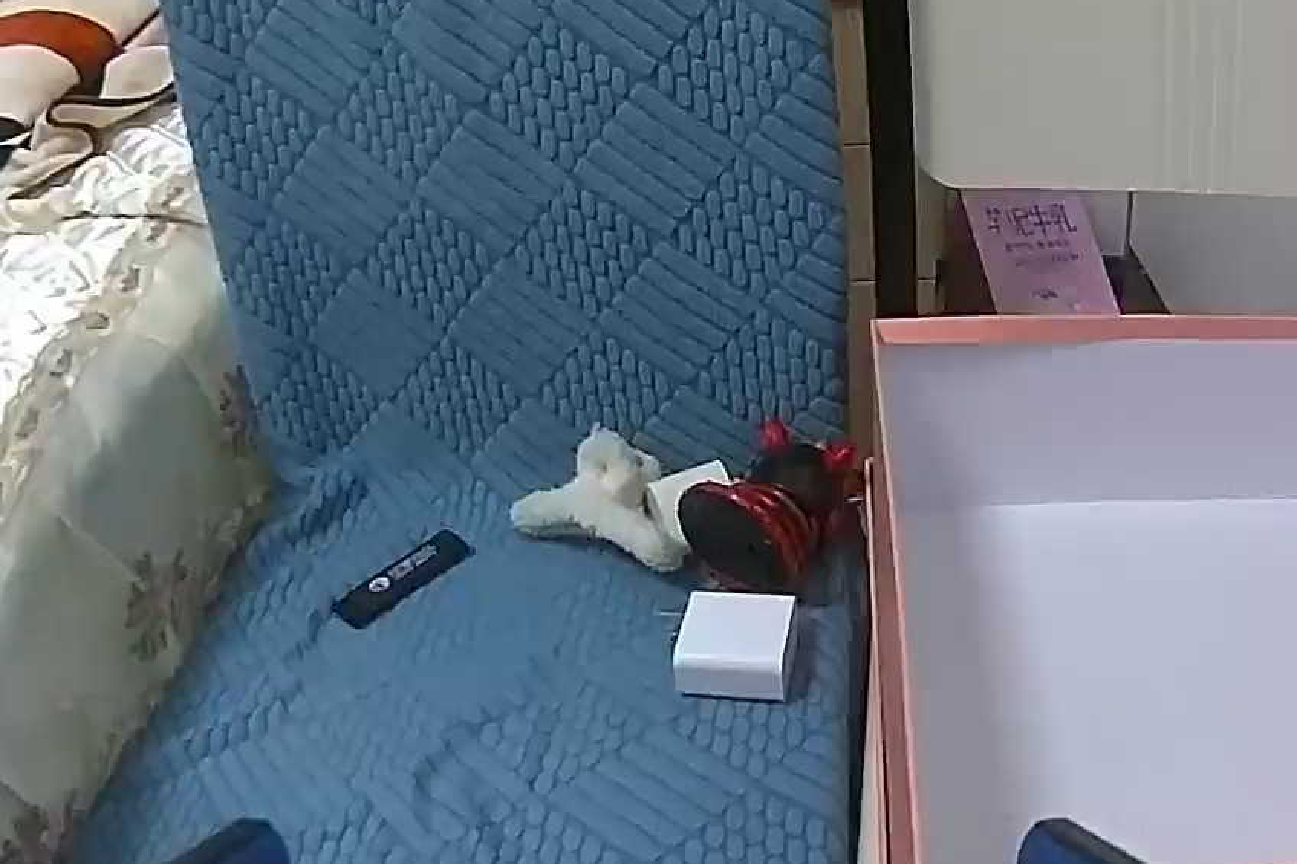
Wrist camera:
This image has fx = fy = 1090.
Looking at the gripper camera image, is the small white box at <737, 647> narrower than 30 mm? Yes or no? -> No
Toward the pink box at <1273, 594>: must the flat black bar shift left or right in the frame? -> Right
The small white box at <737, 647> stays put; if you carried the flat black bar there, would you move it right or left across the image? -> Right
